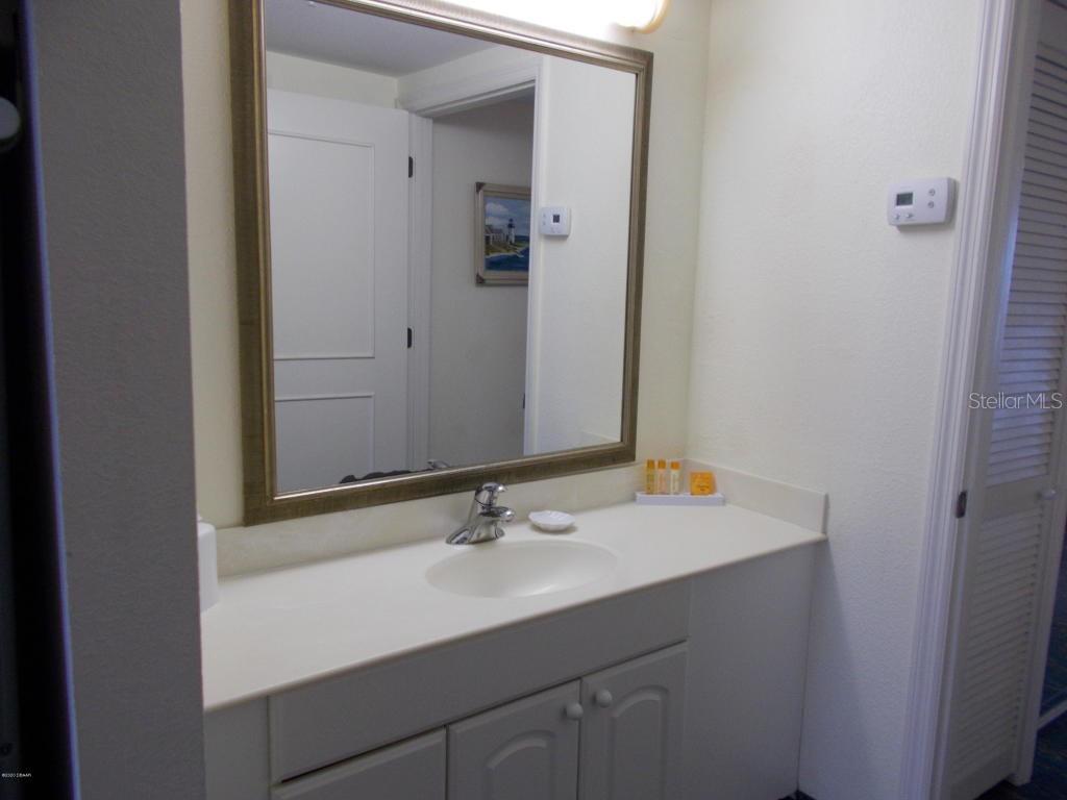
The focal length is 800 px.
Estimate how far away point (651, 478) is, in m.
2.37
